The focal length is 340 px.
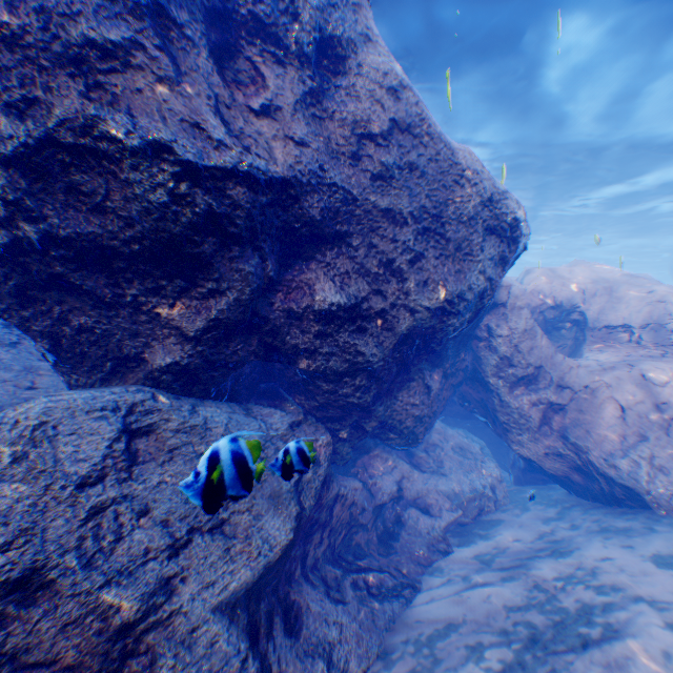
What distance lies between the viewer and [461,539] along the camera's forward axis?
6.74 meters

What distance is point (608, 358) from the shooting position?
7473mm

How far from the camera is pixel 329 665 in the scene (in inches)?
150

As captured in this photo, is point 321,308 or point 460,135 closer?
point 321,308

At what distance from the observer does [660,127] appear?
1295cm

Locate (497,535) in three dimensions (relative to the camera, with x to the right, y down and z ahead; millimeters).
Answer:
(3088, 3812, 6438)

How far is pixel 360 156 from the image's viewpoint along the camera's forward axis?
14.2 ft

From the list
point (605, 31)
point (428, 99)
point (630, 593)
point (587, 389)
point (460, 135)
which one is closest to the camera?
point (630, 593)

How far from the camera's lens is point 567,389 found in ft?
23.2

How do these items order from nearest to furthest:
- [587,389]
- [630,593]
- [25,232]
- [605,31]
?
[25,232], [630,593], [587,389], [605,31]

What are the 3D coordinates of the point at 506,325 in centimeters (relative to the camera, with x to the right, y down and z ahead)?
(363, -24, 719)

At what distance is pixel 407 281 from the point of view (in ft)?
15.7

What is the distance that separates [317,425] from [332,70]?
197 inches

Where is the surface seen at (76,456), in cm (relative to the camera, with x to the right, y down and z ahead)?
(-224, 103, 289)

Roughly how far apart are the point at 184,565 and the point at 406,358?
388 cm

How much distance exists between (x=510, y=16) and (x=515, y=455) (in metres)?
11.6

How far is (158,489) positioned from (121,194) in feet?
8.91

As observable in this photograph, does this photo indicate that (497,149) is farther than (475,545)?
Yes

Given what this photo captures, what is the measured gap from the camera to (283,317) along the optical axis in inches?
171

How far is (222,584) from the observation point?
3.25m

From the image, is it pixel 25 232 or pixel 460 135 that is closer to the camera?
pixel 25 232

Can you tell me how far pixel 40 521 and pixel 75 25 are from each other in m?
3.85

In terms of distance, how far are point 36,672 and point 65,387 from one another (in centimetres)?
320
